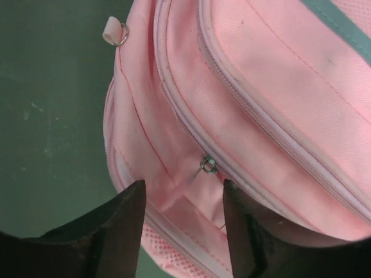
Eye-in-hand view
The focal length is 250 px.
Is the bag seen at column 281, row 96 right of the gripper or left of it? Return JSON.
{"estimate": "right"}
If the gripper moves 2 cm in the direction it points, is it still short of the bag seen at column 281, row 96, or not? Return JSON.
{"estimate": true}
